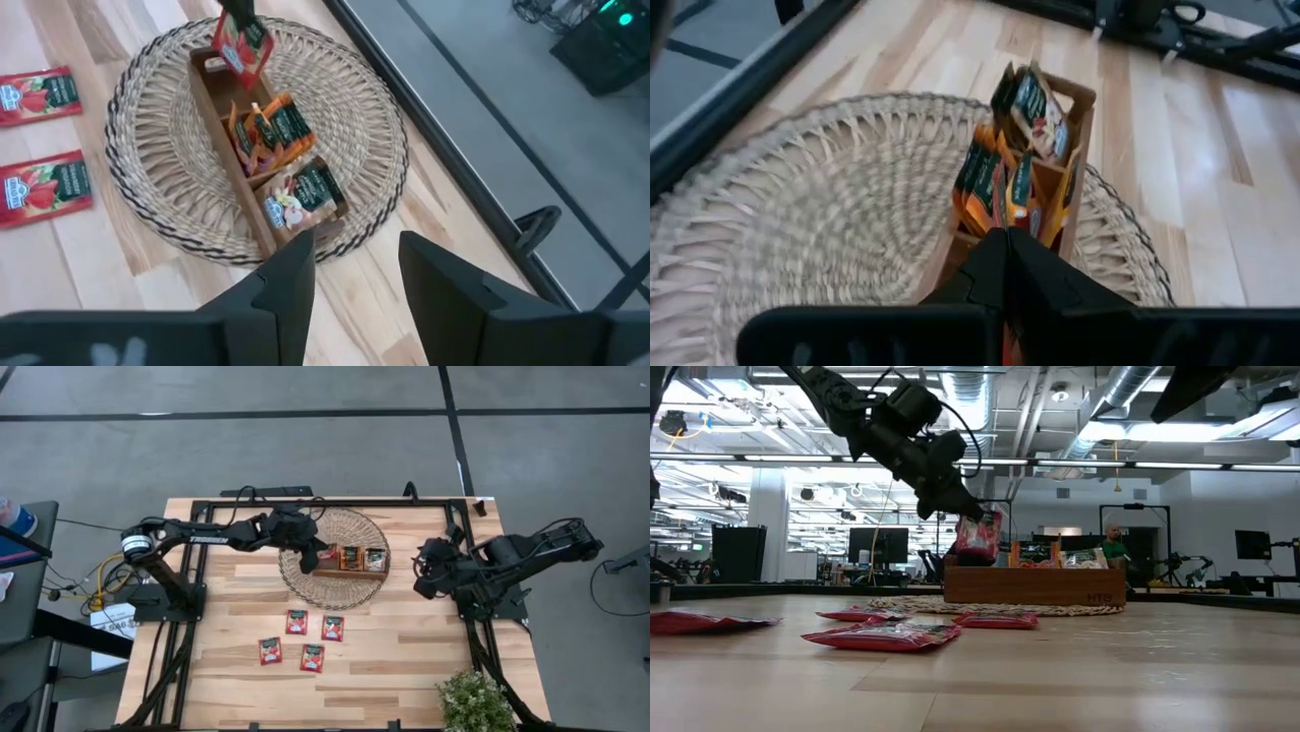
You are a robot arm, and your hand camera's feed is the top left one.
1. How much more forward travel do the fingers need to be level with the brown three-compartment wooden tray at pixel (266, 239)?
About 6.8 inches.
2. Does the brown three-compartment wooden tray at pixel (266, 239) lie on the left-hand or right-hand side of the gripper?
Left!
